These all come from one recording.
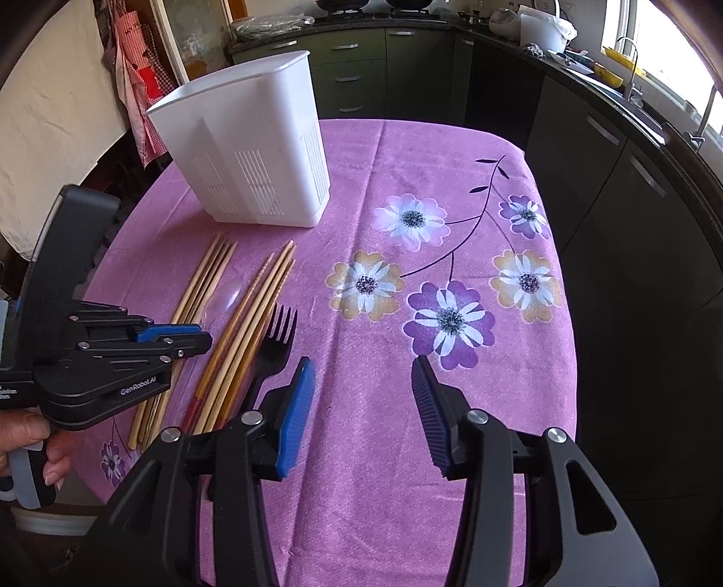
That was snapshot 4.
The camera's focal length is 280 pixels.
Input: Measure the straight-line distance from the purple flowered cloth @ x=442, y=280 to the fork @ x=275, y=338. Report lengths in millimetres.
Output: approx. 141 mm
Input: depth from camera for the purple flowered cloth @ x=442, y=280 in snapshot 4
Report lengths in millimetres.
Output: approx. 222 mm
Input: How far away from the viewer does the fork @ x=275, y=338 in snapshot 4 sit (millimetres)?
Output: approx. 207 mm
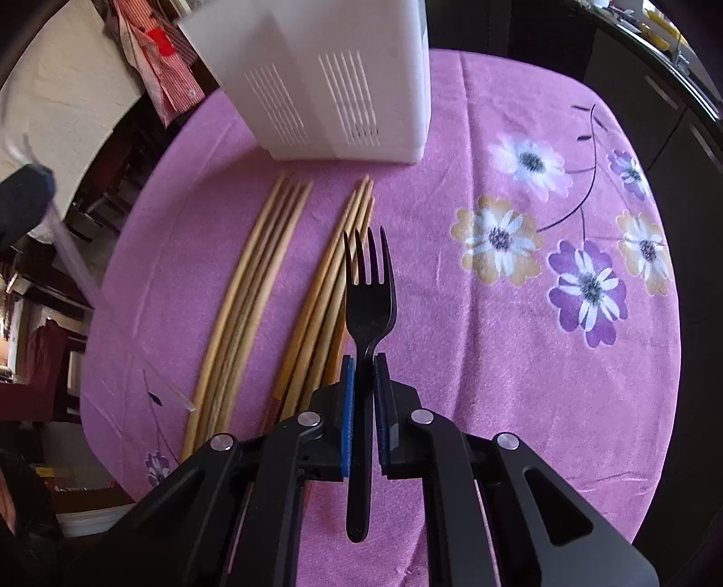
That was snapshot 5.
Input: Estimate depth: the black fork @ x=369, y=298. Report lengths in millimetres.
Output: approx. 145 mm
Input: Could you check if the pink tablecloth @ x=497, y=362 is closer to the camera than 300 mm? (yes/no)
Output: yes
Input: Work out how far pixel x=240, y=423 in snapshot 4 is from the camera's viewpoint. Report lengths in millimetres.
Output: approx. 72 mm
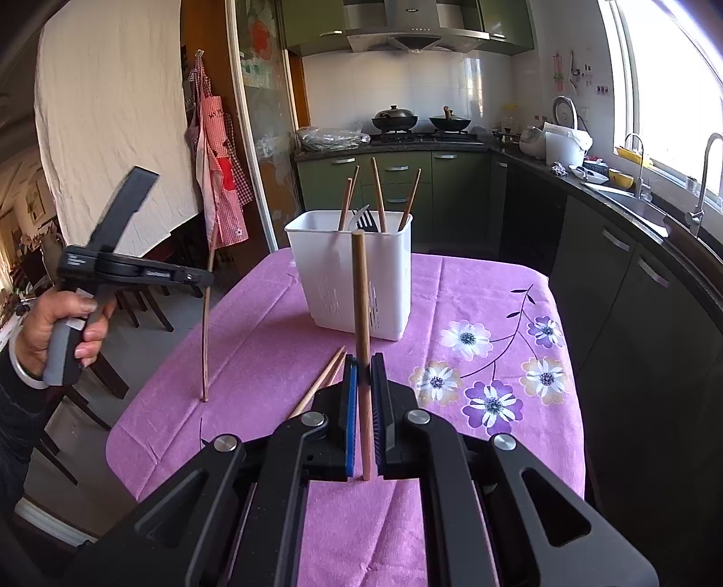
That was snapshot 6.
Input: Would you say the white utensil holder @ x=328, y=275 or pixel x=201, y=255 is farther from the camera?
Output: pixel x=201, y=255
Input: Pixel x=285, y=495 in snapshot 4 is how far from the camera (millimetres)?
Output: approx. 152 mm
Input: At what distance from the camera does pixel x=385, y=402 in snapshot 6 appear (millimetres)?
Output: approx. 89 mm
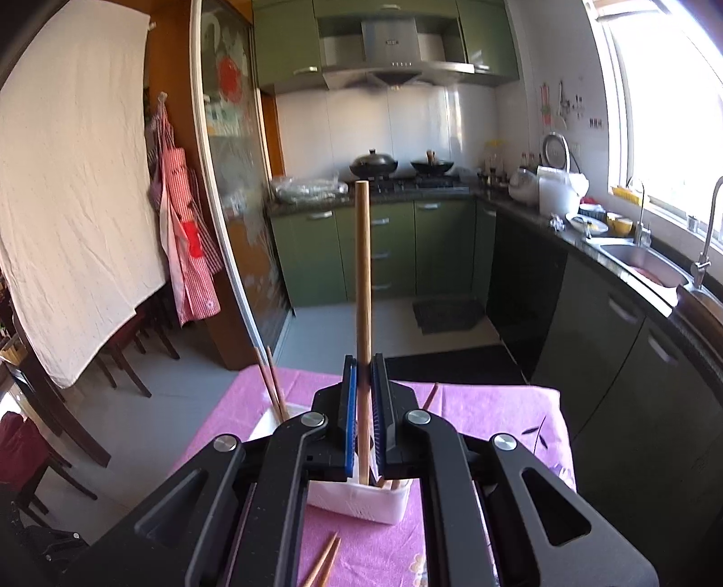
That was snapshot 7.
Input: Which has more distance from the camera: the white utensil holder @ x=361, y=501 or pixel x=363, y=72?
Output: pixel x=363, y=72
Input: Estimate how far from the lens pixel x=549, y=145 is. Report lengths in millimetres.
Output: approx. 1102 mm
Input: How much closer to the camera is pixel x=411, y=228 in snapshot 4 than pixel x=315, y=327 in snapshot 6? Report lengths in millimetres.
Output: 157 mm
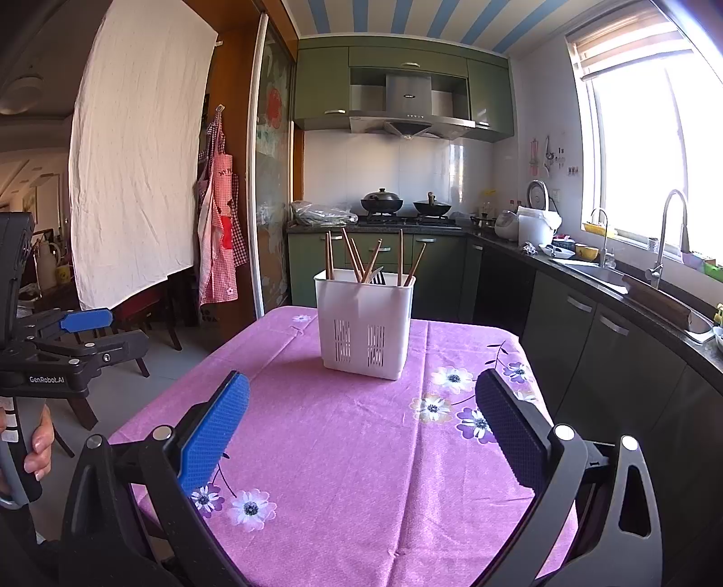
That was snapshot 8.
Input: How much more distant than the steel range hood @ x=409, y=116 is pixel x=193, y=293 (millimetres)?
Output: approx. 416 mm
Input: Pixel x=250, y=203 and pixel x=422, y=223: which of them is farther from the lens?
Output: pixel x=422, y=223
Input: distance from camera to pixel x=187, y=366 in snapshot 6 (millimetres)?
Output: approx. 363 mm
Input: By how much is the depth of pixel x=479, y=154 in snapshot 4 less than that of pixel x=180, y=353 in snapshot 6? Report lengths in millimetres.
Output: 80 mm
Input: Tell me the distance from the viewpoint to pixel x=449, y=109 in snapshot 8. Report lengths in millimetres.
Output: approx. 1989 mm
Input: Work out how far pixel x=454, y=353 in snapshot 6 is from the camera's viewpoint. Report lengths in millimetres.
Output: approx. 337 mm
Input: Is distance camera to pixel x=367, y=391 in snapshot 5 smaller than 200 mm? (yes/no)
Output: yes
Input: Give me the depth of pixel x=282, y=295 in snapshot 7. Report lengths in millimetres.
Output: approx. 1845 mm
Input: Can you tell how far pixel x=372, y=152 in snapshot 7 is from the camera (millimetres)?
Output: approx. 1643 mm
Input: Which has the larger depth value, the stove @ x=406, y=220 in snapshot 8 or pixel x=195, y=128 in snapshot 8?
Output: the stove @ x=406, y=220 in snapshot 8
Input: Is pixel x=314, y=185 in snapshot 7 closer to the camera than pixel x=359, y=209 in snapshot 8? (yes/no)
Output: yes
